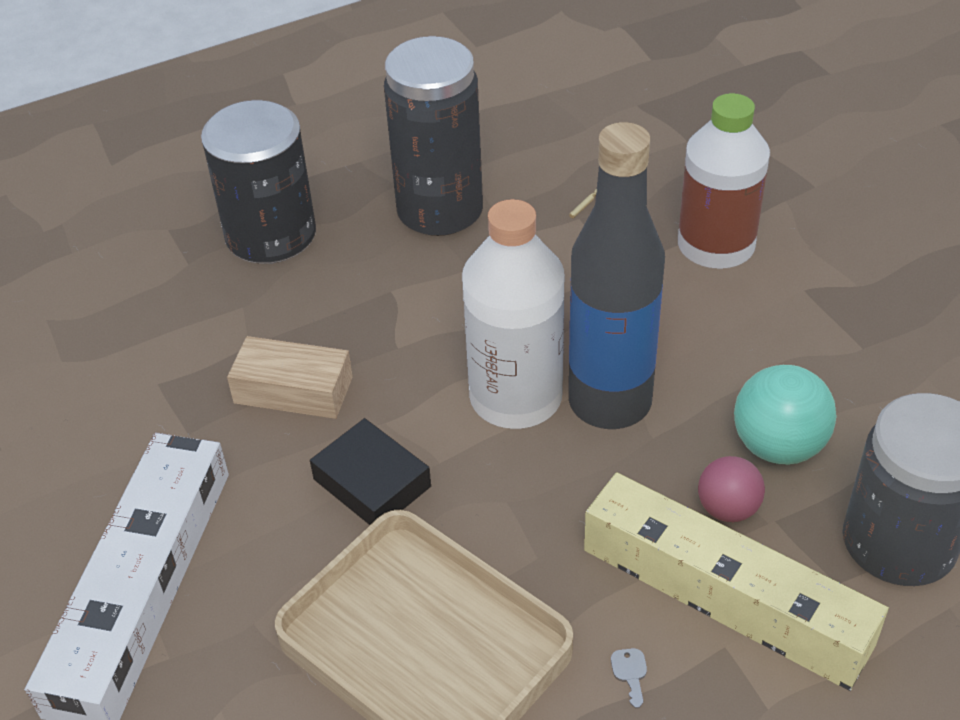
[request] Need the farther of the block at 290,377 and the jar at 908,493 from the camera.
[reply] the block
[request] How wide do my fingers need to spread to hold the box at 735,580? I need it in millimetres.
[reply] 55 mm
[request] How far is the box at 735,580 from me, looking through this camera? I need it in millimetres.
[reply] 801 mm
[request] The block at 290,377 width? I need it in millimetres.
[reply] 48 mm
